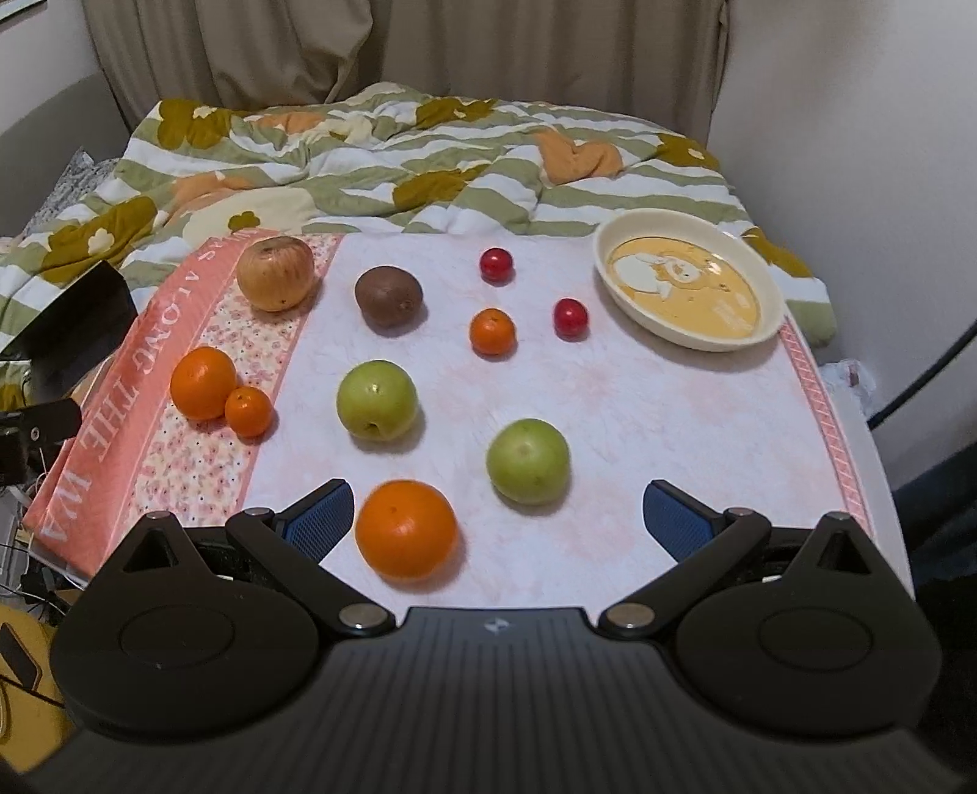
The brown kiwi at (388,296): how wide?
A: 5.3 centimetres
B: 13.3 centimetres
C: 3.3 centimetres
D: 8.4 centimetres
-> A
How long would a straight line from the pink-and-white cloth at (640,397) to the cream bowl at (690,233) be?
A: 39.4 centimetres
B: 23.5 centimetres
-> B
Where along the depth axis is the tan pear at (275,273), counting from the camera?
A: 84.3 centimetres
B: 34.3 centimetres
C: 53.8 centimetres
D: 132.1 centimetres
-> B
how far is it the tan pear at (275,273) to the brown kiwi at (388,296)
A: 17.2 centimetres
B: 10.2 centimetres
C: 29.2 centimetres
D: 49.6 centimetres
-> B
